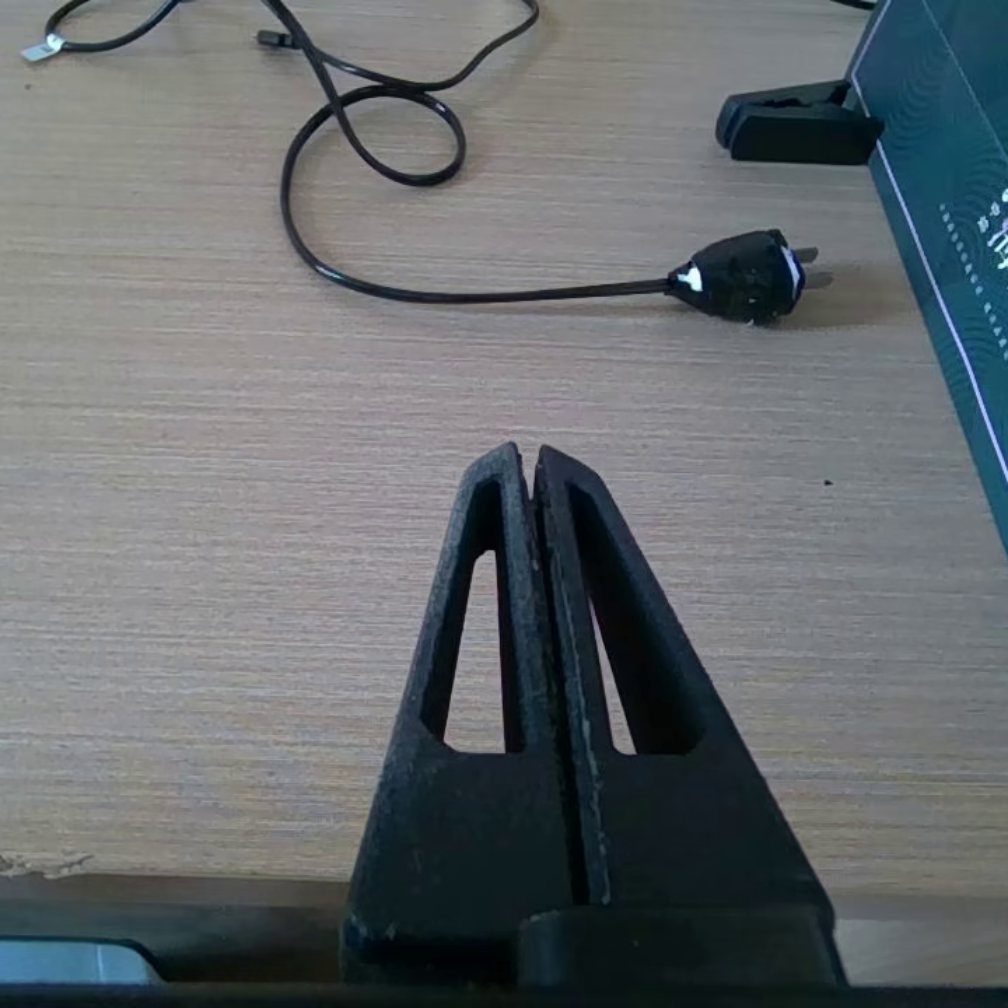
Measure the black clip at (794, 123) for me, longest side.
64 mm

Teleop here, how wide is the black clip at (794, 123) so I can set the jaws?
31 mm

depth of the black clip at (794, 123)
358 mm

